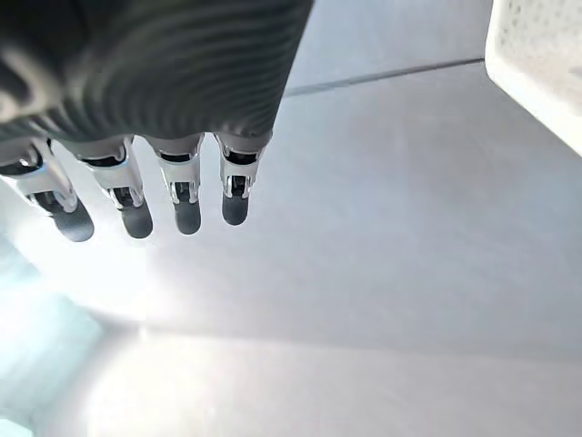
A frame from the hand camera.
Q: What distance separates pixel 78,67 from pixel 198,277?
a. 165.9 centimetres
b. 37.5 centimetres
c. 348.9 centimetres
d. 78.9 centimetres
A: d
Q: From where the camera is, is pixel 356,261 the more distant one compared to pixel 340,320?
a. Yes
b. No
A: b
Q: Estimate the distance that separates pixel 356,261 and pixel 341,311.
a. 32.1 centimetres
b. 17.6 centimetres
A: b
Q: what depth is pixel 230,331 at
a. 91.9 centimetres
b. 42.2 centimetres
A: a
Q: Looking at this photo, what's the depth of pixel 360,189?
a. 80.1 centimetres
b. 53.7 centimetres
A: b
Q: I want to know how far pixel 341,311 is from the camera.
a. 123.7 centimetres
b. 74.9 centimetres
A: b
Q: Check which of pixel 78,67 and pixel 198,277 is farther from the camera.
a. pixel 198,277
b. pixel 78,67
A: a
